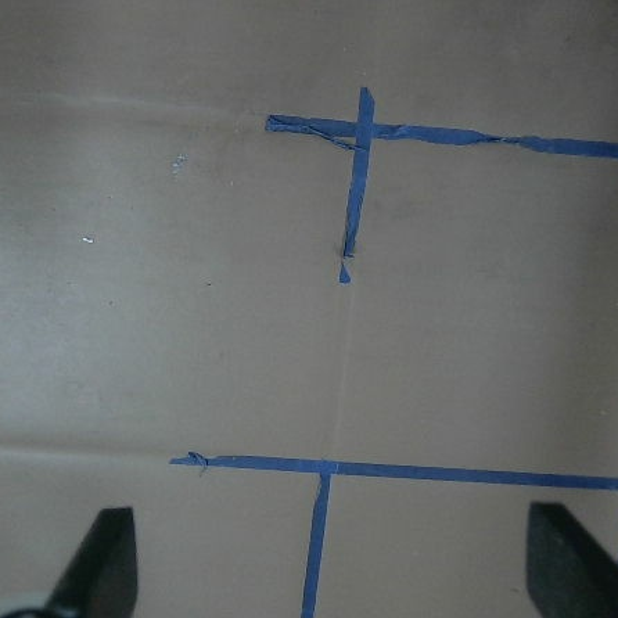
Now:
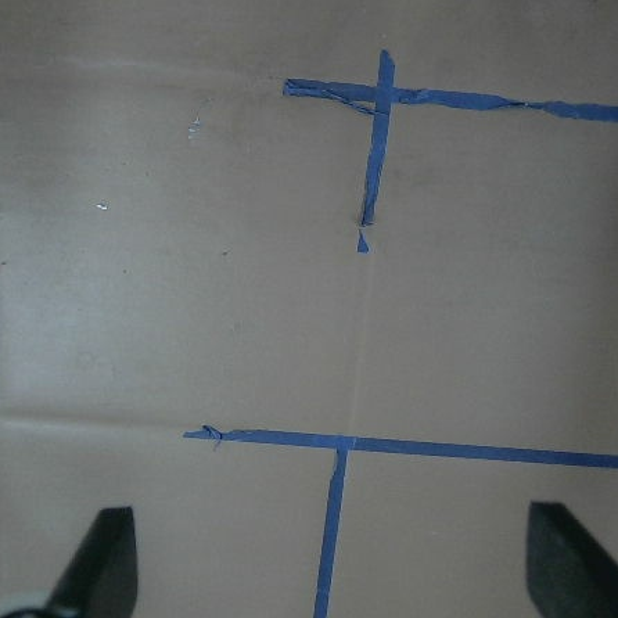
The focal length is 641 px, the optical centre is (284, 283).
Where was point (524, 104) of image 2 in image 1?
[500, 139]
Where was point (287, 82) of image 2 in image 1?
[269, 118]
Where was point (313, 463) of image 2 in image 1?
[297, 487]
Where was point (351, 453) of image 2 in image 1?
[334, 477]
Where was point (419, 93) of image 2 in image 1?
[398, 129]
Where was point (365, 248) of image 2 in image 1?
[346, 279]
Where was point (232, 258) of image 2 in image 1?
[216, 289]
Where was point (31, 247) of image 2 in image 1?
[17, 279]
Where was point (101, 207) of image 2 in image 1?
[87, 240]
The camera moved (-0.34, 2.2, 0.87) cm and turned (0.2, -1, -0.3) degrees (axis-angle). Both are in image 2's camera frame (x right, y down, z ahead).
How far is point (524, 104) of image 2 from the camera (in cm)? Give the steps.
Match in image 1: (500, 139)
Lens distortion: small
With the camera's turn undone = (500, 139) rotated by (-0.2, 1, 0.3) degrees = (513, 142)
Parallax in y = 142 - 104 = 38 px
Pixels from centre = 142 - 283 = -141 px
Depth = (focal length · move down - pixels from centre · move ahead) / parallax = (641 · 2.2 - (-141) · 0.87) / 38 = (1410.2 - (-122.67)) / 38 = 1532.87 / 38 = 40.3 cm
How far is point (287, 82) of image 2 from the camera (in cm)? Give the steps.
Match in image 1: (269, 118)
Lens distortion: small
With the camera's turn undone = (269, 118) rotated by (-0.2, 1, 0.3) degrees = (281, 120)
Parallax in y = 120 - 82 = 38 px
Pixels from centre = 120 - 283 = -163 px
Depth = (focal length · move down - pixels from centre · move ahead) / parallax = (641 · 2.2 - (-163) · 0.87) / 38 = (1410.2 - (-141.81)) / 38 = 1552.01 / 38 = 40.8 cm
